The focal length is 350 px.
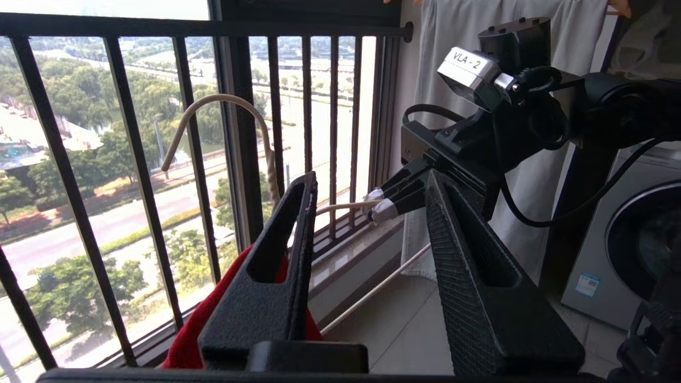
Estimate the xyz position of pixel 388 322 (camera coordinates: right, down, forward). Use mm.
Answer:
(194, 513, 1413)

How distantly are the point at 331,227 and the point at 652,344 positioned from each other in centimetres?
103.0

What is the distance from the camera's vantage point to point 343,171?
1356 mm

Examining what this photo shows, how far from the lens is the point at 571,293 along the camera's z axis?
1445mm

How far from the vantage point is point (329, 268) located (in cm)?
132.3

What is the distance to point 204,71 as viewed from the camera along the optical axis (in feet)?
2.94

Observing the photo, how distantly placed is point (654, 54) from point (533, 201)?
99.3 centimetres

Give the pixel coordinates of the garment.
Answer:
(187,340)

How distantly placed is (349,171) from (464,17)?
728mm

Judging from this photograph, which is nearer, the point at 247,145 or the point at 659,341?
the point at 659,341

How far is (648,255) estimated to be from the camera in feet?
4.11

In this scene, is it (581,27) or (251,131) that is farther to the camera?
(251,131)

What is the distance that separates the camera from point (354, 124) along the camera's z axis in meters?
1.33

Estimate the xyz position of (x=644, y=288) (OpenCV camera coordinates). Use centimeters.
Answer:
(109.9, 33.2, 124.5)

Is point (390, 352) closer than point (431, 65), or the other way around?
point (431, 65)

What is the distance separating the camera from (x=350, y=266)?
1376 millimetres

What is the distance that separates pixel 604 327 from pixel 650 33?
44.68 inches

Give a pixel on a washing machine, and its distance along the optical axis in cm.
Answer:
[627,239], 126.4 cm

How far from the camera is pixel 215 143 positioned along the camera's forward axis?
971mm
